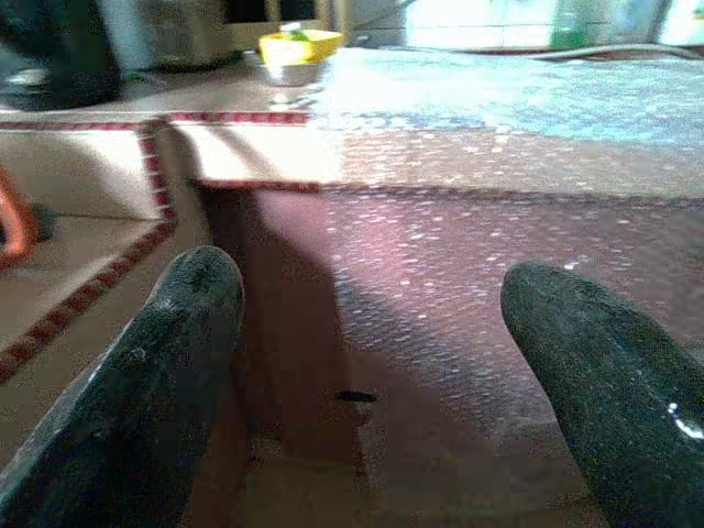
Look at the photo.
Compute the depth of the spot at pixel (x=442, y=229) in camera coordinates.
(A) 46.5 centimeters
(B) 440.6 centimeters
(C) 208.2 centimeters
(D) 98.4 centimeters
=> (A)
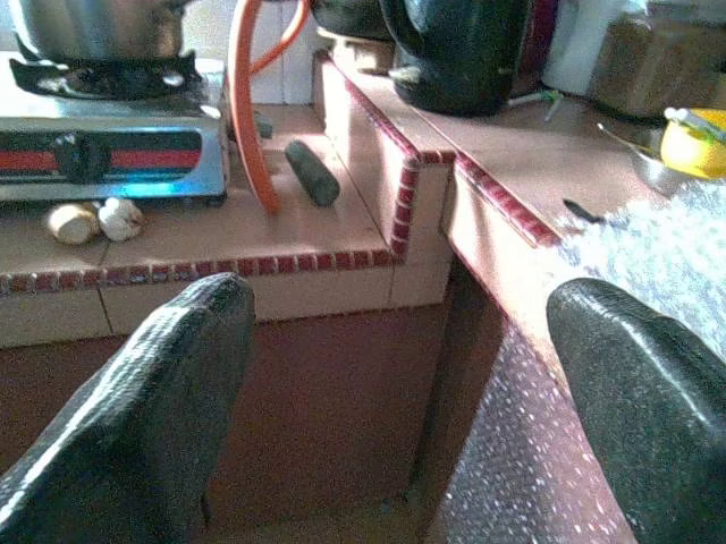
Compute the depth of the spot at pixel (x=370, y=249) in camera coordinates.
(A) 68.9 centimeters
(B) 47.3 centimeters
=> (B)
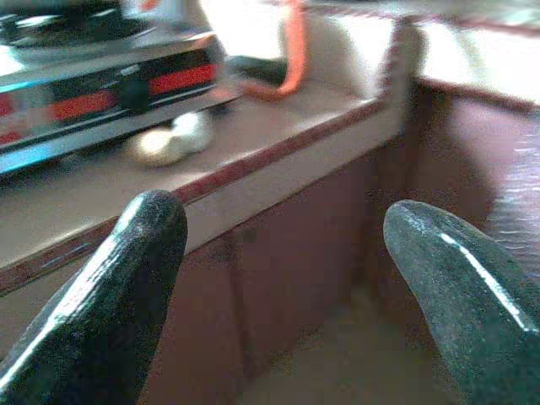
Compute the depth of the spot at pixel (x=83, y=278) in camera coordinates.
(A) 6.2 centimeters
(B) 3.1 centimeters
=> (A)
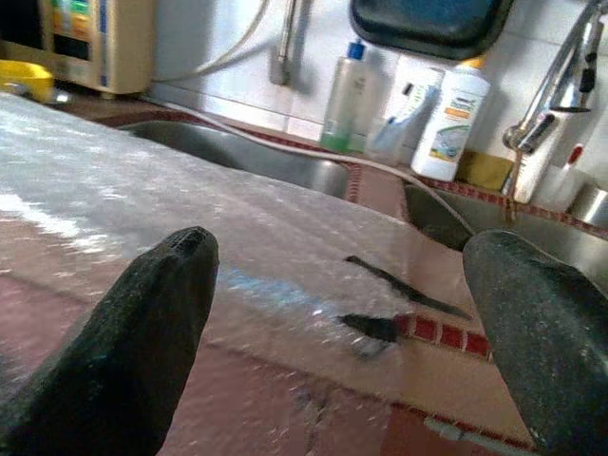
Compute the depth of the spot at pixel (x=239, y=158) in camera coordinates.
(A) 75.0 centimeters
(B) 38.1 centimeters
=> (A)
